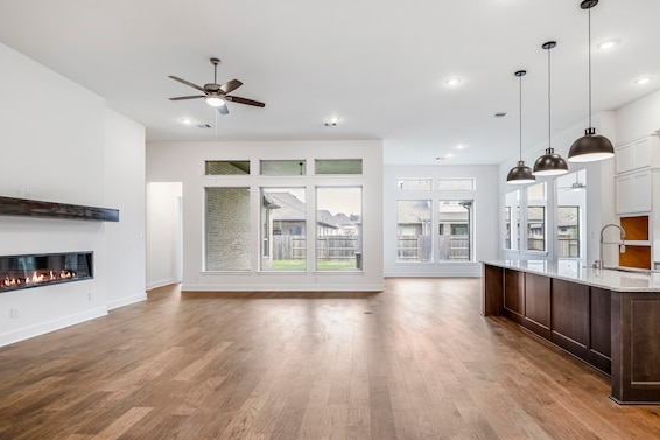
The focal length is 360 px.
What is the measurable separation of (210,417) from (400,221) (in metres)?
9.06

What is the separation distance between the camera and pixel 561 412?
7.94 ft

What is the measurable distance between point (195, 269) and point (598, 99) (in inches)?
325

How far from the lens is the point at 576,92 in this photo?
17.4ft

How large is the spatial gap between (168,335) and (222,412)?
2.35 meters

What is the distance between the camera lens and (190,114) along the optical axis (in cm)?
652

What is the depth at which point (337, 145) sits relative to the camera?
8.13 m

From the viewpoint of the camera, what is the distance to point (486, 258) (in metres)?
10.6

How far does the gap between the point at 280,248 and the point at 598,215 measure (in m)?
6.24

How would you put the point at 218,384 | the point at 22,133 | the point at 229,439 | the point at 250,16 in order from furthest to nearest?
1. the point at 22,133
2. the point at 250,16
3. the point at 218,384
4. the point at 229,439

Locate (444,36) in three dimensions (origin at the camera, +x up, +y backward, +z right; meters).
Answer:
(1.96, -3.88, 1.24)

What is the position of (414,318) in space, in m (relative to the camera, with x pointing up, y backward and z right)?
(-1.47, -5.35, 1.27)

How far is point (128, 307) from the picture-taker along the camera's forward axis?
20.7ft

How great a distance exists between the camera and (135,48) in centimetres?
423

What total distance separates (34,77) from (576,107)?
790 centimetres

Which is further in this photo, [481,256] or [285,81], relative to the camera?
[481,256]

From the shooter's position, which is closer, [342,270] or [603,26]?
[603,26]

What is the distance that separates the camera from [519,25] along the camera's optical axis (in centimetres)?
363

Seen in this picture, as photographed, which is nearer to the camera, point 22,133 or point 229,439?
point 229,439

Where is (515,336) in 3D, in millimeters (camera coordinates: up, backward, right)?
(-1419, -4295, 2264)

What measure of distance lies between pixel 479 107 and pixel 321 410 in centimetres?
541

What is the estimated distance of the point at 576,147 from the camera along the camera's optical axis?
3559 millimetres

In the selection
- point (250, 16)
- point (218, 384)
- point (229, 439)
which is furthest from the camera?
point (250, 16)
